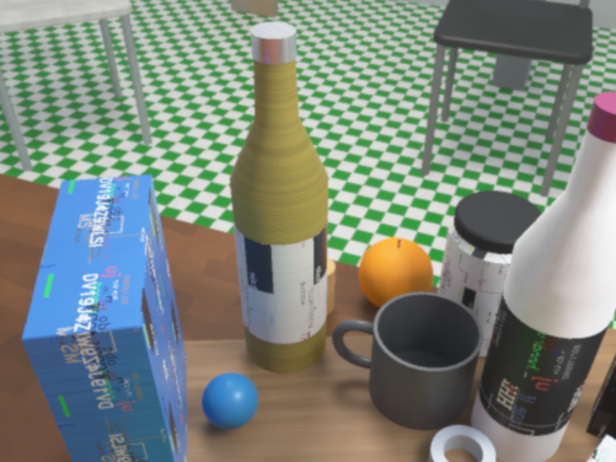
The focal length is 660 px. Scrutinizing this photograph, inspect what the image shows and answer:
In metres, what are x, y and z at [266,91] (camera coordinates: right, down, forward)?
(-0.028, -0.094, 0.454)

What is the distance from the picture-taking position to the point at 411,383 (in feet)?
1.678

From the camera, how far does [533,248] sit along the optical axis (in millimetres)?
418

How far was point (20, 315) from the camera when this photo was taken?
2.167 feet

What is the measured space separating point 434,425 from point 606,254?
22.2 centimetres

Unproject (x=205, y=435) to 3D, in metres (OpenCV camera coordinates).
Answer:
(-0.085, 0.170, 0.544)

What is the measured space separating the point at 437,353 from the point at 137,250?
310 millimetres

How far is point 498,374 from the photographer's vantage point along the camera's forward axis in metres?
0.479

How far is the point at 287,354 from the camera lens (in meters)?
0.580

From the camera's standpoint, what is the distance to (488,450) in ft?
1.658

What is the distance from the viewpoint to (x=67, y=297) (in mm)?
385

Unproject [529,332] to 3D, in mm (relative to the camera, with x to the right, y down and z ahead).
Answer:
(151, 69, 435)

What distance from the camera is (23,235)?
762 millimetres

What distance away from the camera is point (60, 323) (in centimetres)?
36.8
